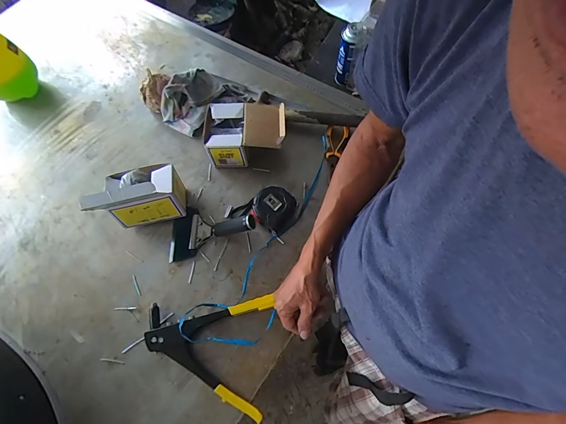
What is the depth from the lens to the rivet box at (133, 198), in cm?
61.2
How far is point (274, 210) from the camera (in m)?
0.636
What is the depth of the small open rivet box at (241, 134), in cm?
70.8
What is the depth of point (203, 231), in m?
0.629
